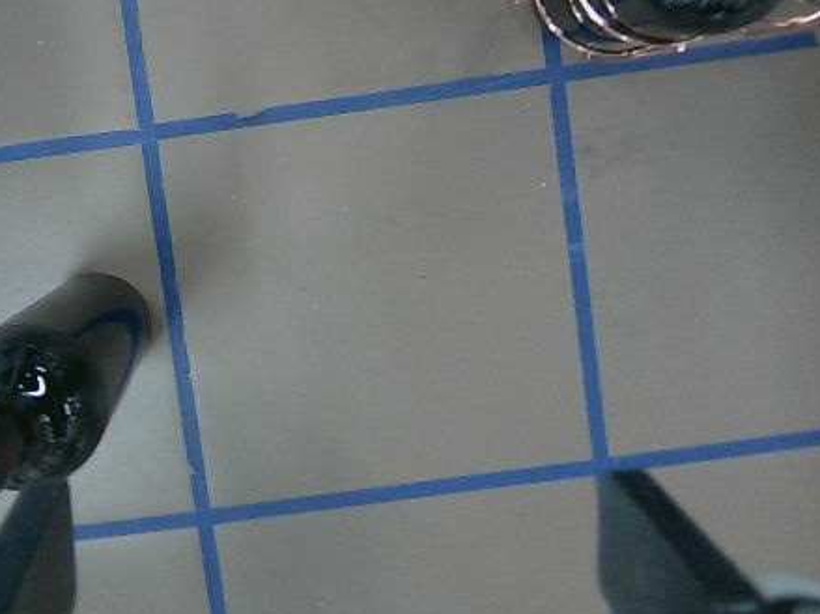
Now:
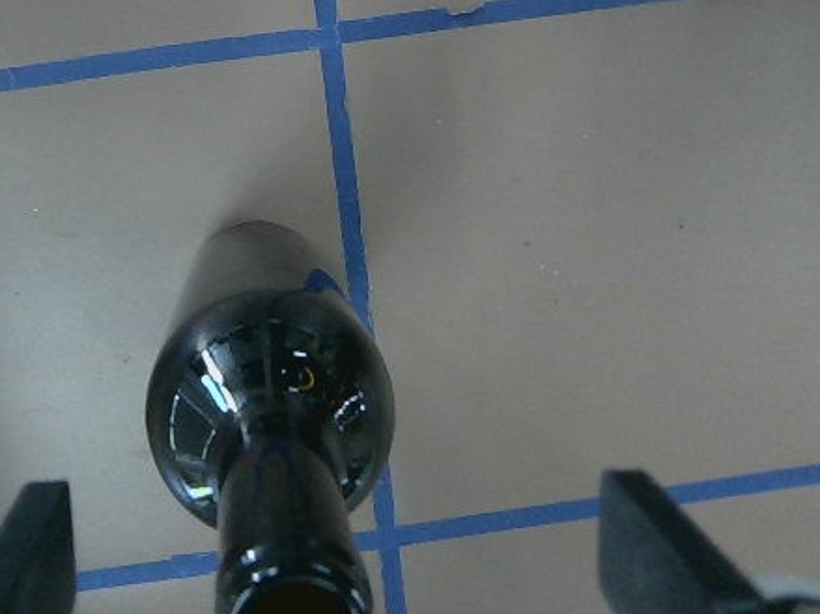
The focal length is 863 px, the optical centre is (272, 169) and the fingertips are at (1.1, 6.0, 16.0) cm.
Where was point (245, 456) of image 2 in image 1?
out of view
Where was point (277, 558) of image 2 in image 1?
out of view
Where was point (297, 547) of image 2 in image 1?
out of view
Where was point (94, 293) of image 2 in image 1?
out of view
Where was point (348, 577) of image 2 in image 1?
out of view
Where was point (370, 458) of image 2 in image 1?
[83, 438]
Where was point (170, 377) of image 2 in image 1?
out of view
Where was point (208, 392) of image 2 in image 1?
out of view
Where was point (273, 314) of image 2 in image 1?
[33, 341]
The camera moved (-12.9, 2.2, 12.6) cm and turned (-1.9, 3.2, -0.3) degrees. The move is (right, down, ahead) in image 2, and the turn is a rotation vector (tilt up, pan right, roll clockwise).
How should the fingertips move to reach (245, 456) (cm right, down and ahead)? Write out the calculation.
Same point in image 1: out of view, so can't triangulate
Depth by eye ≈ 20.4 cm
Right of the camera = (x - centre x) · depth / focal length = (245 - 272) · 20.4 / 863 = -0.6 cm
Down from the camera = (y - centre y) · depth / focal length = (456 - 169) · 20.4 / 863 = 6.8 cm
From the fingertips = (right, down, depth) - fingertips = (-0.6, 6.8, 20.4) - (1.1, 6.0, 16.0) = (-1.7, 0.8, 4.4) cm
If I closed now, would that point be between the fingertips? no
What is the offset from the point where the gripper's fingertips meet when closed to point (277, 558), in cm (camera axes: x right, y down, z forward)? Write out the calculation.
Same point in image 1: out of view, so can't triangulate
Depth by eye ≈ 15.6 cm
Right of the camera = (x - centre x) · depth / focal length = (277 - 272) · 15.6 / 863 = 0.1 cm
Down from the camera = (y - centre y) · depth / focal length = (558 - 169) · 15.6 / 863 = 7.0 cm
From the fingertips = (right, down, depth) - fingertips = (0.1, 7.0, 15.6) - (1.1, 6.0, 16.0) = (-1.0, 1.0, -0.4) cm
If I closed now, would that point be between the fingertips? yes
